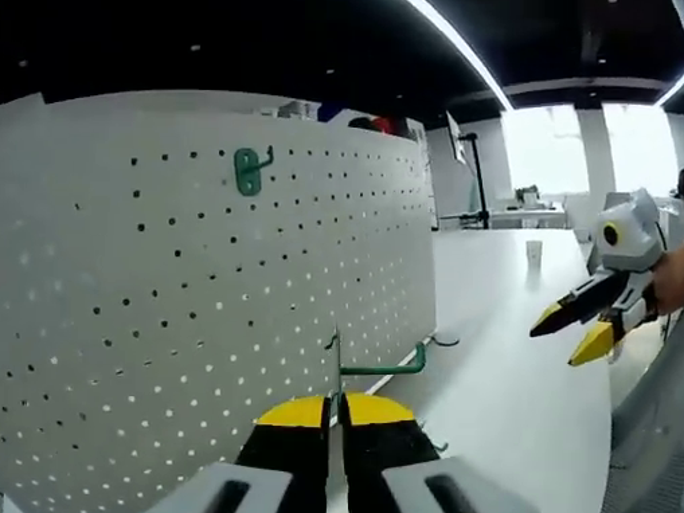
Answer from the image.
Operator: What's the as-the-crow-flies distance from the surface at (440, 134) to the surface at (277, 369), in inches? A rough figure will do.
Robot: Best guess: 225 in.
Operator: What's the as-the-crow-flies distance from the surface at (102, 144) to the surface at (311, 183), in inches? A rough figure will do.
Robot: Best guess: 8 in.
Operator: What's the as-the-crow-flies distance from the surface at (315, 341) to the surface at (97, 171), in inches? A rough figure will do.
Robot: Best guess: 11 in.
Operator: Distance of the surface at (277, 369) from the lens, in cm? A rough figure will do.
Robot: Depth: 27 cm.
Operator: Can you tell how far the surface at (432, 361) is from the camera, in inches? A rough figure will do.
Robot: About 18 in from the camera.
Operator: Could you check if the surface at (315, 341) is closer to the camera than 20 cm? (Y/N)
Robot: N
